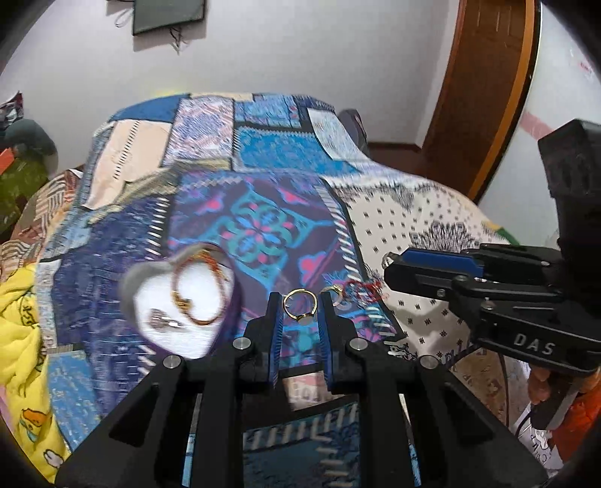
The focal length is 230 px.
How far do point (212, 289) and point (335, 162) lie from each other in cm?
43.4

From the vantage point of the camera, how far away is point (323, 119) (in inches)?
25.59

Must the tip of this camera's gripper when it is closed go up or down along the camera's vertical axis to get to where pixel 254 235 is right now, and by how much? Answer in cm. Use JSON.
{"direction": "up", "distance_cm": 4.1}

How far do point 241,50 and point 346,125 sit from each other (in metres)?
0.84

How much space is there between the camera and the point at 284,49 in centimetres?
101.0

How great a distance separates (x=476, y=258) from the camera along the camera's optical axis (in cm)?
12.2

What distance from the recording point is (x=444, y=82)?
135.5cm

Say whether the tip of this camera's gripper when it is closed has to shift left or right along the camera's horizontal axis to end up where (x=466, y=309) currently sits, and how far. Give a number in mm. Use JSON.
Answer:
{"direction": "right", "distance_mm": 73}

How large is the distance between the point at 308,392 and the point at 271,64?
1495mm

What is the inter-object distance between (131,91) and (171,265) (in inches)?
54.22

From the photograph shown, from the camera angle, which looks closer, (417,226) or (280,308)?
(280,308)

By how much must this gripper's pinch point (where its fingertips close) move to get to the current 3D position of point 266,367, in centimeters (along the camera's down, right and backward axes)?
(0.9, -1.2, 6.0)

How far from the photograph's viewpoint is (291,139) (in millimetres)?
566

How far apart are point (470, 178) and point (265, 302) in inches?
76.67

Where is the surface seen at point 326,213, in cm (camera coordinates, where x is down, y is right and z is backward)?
(-3.2, 2.8, -25.9)

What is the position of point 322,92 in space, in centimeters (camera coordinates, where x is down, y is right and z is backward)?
(-100.8, 13.8, -131.4)

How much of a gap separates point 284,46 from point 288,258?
55.29 inches

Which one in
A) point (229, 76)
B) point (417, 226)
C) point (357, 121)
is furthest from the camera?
point (357, 121)

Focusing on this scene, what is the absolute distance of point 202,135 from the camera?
49.2 centimetres

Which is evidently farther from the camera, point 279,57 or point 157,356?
point 279,57

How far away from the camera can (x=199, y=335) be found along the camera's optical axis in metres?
0.13

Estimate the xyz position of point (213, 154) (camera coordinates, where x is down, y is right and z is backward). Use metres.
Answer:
(-0.196, -0.198, -0.466)

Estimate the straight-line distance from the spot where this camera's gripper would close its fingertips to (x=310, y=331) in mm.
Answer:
65

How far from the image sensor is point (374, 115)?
62.62 inches

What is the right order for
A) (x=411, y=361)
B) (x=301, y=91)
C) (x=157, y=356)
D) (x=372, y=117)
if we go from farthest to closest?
(x=372, y=117), (x=301, y=91), (x=157, y=356), (x=411, y=361)

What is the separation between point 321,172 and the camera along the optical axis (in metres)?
0.44

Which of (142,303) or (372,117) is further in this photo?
(372,117)
